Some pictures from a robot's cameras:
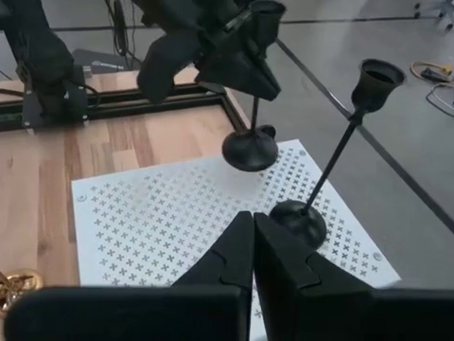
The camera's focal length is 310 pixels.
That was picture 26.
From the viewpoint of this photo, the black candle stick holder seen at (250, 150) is 36.2 cm away.
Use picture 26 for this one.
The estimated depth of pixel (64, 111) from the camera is 62.8 cm.
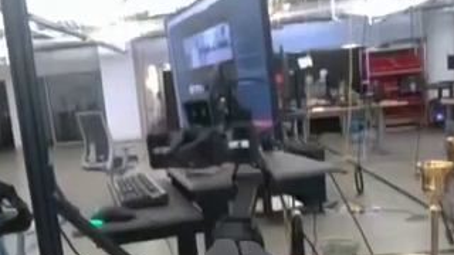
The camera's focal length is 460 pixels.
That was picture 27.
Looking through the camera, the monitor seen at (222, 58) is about 138.6 cm away.
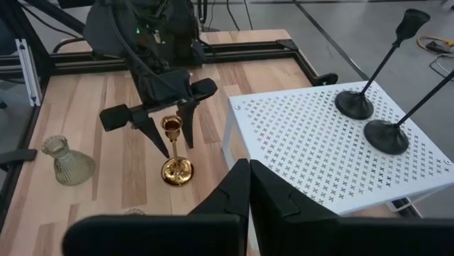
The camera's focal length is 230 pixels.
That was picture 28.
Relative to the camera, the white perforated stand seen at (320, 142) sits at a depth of 36.6 cm.
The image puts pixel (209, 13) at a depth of 268.0 cm.
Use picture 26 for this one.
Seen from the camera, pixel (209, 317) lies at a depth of 3.6 cm.
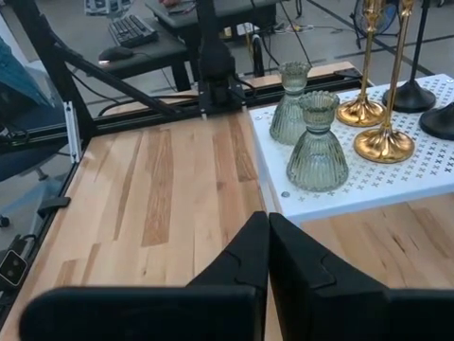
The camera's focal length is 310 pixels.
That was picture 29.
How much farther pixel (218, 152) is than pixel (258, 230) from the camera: 59.6 cm.
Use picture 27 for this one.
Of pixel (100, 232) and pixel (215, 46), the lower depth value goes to pixel (100, 232).
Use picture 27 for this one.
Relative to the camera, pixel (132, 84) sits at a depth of 449.2 cm.
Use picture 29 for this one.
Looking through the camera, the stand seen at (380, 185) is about 31.9 cm away.
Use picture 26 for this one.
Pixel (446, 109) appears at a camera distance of 251.7 cm.
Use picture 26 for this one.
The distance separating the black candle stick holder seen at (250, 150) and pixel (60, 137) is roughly 45.1 cm.
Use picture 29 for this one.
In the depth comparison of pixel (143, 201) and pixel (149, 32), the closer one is pixel (143, 201).
